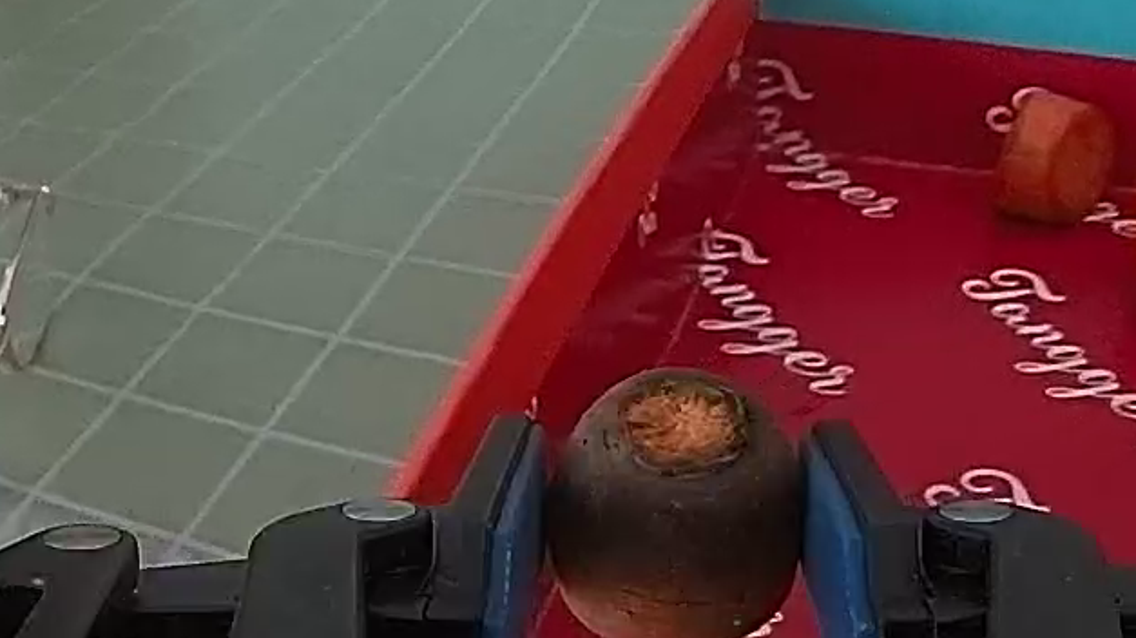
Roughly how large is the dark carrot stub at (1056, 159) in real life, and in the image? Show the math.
True span ≈ 2.9 cm
Opposite edges: (1040, 219), (1073, 99)
Span in the image = √((1073 − 1040)² + (219 − 99)²) = 124 px
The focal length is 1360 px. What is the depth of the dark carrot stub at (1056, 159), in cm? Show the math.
Distance from the camera = focal length × true span / span in the image = 1360 × 2.9 / 124 = 31.8 cm
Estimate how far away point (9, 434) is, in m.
0.26
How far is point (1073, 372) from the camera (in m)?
0.27
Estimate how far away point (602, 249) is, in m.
0.24
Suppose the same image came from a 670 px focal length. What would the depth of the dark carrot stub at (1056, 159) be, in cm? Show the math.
Distance from the camera = focal length × true span / span in the image = 670 × 2.9 / 124 = 15.7 cm
